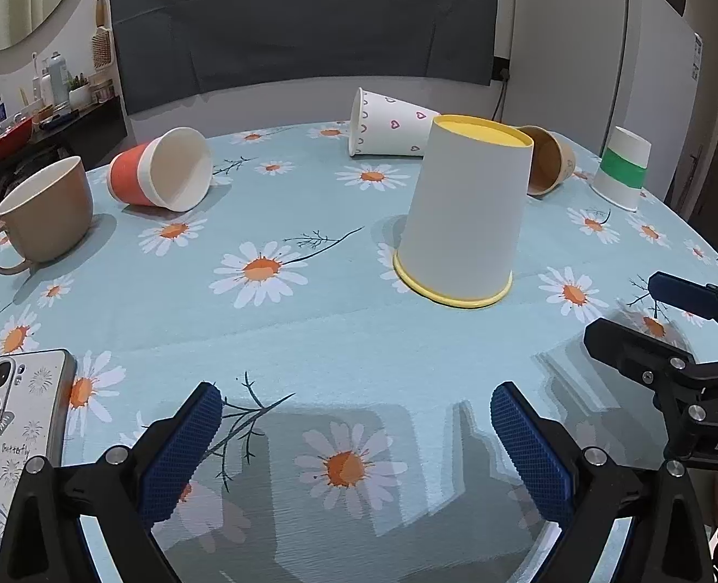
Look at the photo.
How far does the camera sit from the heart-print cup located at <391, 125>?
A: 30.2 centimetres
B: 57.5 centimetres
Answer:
A
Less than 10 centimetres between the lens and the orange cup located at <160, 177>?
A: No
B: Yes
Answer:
A
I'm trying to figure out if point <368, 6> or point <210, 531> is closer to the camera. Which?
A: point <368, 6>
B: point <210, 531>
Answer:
B
